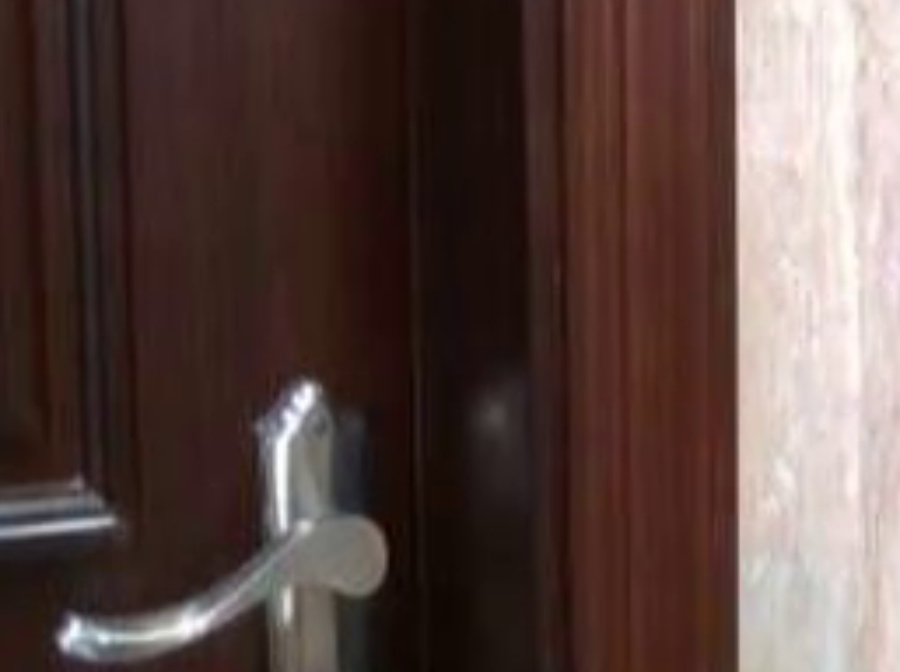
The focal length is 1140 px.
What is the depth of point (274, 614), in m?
0.445
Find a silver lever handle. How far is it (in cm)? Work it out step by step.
Pixel: (334, 554)
Edges: (61, 639), (384, 544)
Size in pixels = sqrt((384 - 61)^2 + (639 - 544)^2) = 337 px
Actual size: about 11.5 cm
Distance from the camera = focal length * actual size / size in pixels = 1140 * 11.5 / 337 = 38.9 cm
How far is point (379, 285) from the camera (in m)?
0.469
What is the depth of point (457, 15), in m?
0.433
